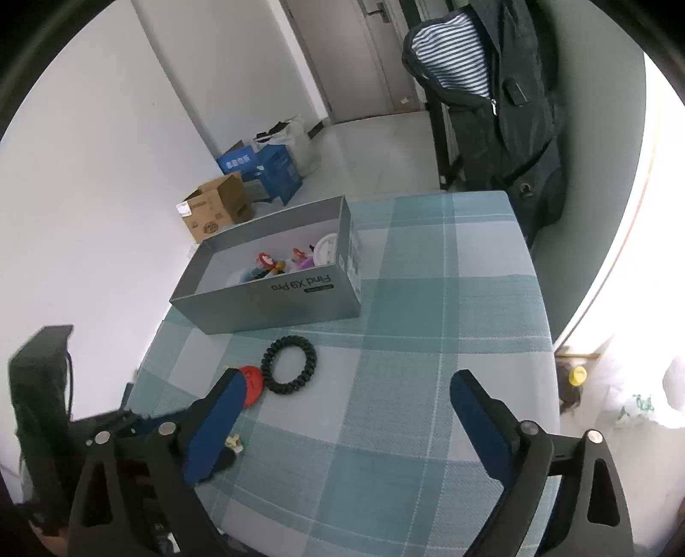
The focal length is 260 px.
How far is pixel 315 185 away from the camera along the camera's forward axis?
1.34 metres

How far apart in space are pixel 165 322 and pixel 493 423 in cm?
38.7

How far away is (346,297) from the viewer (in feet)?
0.66

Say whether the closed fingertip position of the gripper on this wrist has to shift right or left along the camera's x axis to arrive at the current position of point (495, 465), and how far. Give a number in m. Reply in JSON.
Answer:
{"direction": "right", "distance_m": 0.046}

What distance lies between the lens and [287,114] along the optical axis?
5.312 ft

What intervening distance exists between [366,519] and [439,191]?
1.11m

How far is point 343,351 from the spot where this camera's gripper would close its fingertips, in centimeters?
7.6

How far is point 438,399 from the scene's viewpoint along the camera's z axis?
158 millimetres

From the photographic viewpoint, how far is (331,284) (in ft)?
0.62

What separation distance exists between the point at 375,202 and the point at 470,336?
214mm

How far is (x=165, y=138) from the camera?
794 millimetres

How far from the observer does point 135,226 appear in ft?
2.52

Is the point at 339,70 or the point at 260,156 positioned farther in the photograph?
the point at 339,70

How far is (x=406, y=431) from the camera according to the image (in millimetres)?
152

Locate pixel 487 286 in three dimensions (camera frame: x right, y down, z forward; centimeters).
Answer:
(11.4, -0.9, 19.7)

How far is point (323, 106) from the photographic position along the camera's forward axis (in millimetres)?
1968

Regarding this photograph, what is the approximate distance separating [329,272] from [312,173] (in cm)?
149.0

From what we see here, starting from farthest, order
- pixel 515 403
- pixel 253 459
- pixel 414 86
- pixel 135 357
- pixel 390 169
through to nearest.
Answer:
pixel 414 86 > pixel 390 169 > pixel 135 357 > pixel 253 459 > pixel 515 403

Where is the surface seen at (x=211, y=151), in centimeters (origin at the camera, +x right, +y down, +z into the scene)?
(-72.1, -75.9, 108.9)

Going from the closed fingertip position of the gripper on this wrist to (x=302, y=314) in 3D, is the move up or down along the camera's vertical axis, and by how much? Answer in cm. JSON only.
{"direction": "up", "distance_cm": 2.2}

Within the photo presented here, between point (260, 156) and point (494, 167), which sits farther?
point (260, 156)

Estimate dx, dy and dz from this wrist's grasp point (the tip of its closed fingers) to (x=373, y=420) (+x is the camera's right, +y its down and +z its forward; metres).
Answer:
(0.015, 0.046, 0.034)

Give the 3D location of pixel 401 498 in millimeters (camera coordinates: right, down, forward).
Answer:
(32, 122, 124)

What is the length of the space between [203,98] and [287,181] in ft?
2.35

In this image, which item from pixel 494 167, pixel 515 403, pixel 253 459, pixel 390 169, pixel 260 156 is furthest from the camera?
pixel 390 169

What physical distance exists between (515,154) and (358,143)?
62.87 inches

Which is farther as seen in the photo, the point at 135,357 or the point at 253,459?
the point at 135,357
